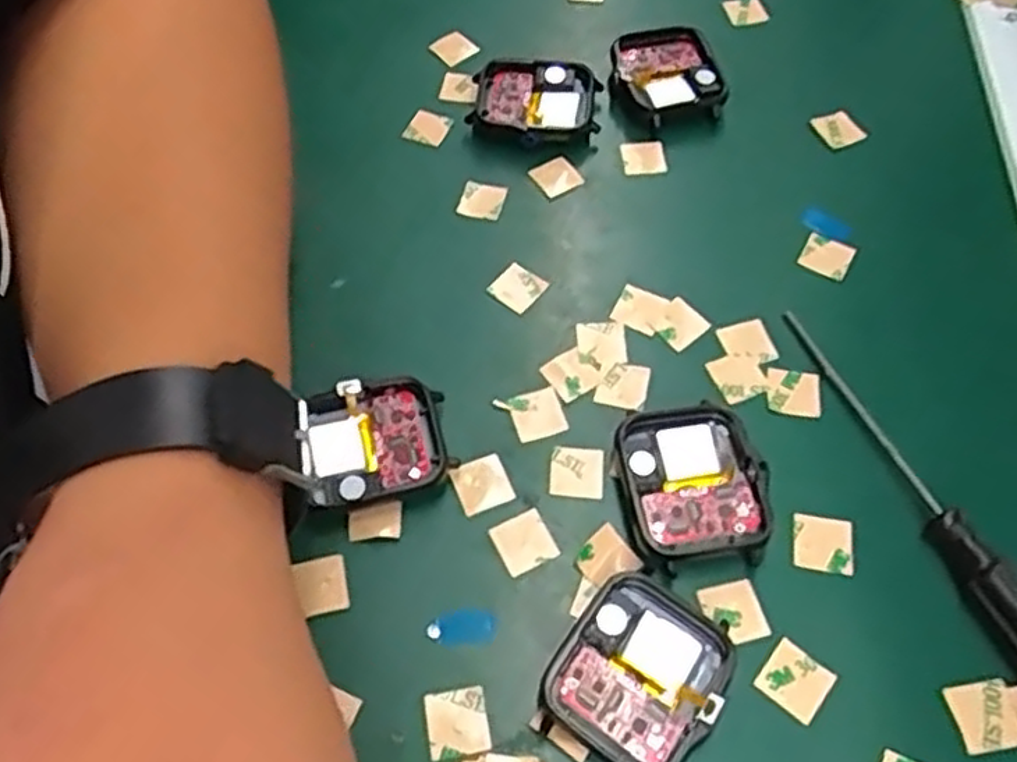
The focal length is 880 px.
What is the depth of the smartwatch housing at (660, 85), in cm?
33.4
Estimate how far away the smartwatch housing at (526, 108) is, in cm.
33.1
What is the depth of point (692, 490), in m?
0.242
